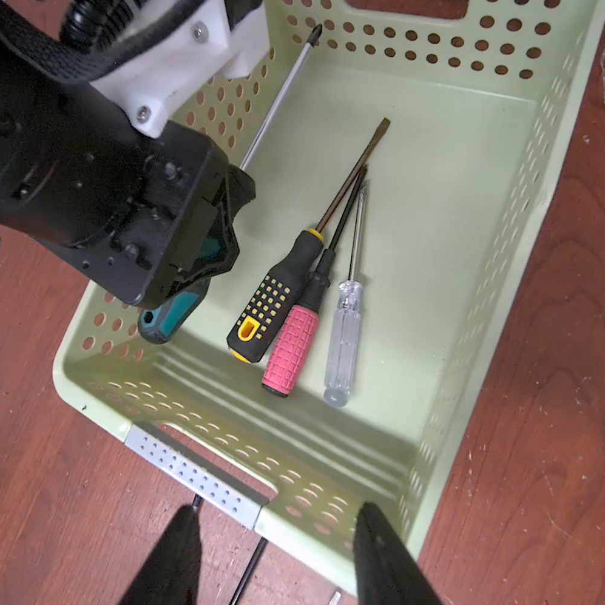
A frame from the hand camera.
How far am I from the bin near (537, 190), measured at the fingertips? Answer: 17 centimetres
